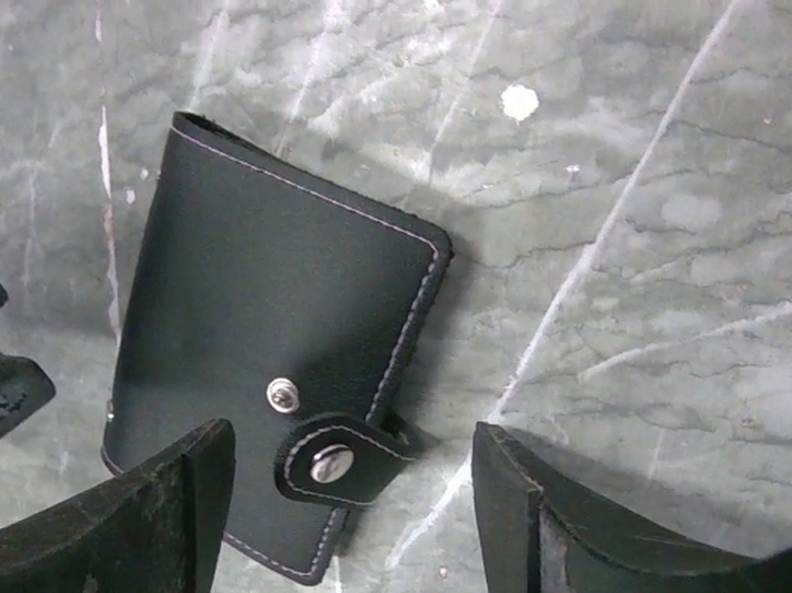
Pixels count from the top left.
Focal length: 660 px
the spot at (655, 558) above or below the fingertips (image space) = below
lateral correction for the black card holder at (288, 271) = left
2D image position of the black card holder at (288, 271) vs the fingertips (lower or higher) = higher
